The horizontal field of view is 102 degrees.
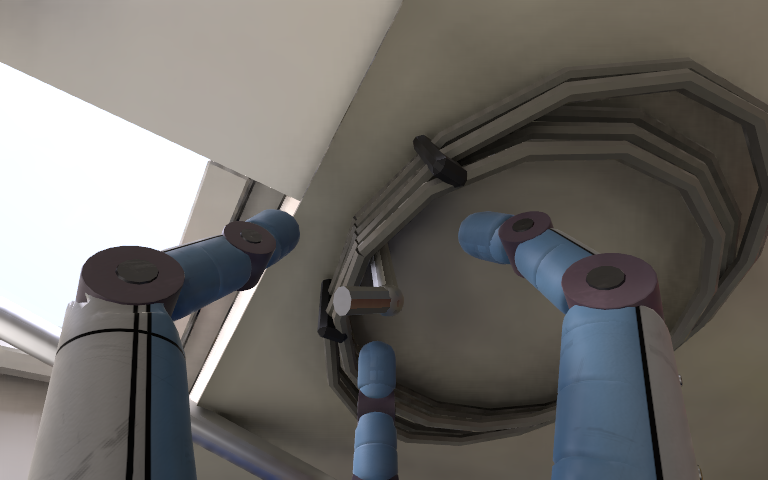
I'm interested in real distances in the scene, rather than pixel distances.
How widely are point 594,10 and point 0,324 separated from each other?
1.305 feet

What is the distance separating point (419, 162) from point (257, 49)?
8.4 centimetres

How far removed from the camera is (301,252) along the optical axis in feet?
0.592

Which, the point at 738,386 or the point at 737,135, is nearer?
the point at 737,135

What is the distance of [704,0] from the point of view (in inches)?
5.42

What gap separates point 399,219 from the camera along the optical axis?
0.425 ft

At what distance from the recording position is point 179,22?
125 millimetres

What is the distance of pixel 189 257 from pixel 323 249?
10.5cm

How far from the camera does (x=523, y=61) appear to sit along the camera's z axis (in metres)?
0.142

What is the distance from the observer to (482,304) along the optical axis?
0.720 feet

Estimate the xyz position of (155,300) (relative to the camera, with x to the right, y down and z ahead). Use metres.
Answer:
(-0.047, 0.012, 0.064)

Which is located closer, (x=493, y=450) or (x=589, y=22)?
(x=589, y=22)

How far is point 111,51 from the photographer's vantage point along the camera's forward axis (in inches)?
5.03

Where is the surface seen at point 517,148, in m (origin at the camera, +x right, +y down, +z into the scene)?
(0.052, -0.035, 0.122)

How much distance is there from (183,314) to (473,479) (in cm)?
42.2

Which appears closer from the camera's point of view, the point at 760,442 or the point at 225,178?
the point at 225,178

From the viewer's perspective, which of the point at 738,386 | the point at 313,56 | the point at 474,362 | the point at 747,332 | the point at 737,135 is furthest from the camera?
the point at 738,386

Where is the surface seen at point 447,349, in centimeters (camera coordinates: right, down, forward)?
(4.9, 8.4, 24.0)

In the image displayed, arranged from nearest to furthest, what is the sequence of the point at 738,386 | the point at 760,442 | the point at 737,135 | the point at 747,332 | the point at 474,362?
the point at 737,135 → the point at 474,362 → the point at 747,332 → the point at 738,386 → the point at 760,442

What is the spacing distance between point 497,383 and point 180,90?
29.9 cm

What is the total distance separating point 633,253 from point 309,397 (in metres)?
0.259

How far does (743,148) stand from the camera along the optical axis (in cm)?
17.9

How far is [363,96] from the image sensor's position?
0.142 meters
